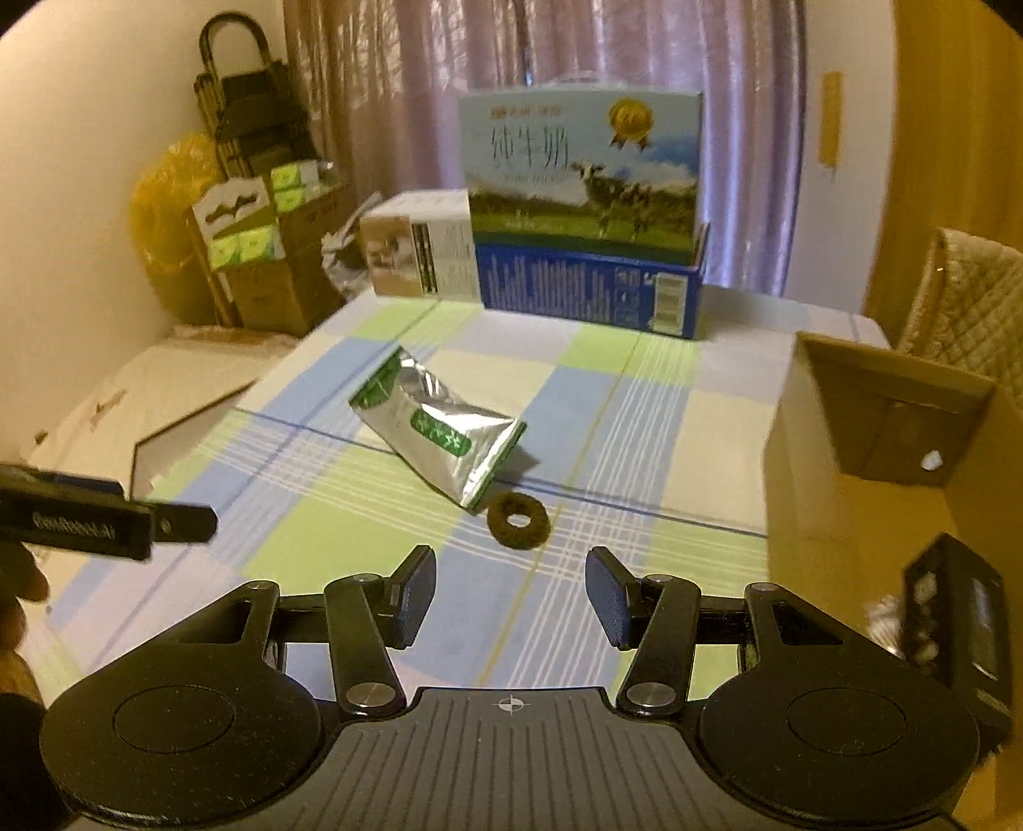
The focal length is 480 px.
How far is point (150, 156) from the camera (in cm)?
105.4
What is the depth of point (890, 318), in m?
0.541
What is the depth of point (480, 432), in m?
0.385
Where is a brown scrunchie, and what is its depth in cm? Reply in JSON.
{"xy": [513, 503], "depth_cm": 36.0}
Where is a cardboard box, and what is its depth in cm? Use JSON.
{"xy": [857, 503], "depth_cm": 32.8}
